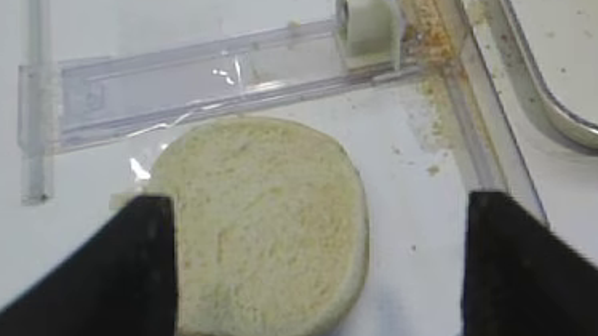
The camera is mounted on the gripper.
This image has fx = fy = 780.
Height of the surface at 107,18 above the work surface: 0.0 cm
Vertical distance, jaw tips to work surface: 15.9 cm
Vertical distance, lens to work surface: 27.6 cm
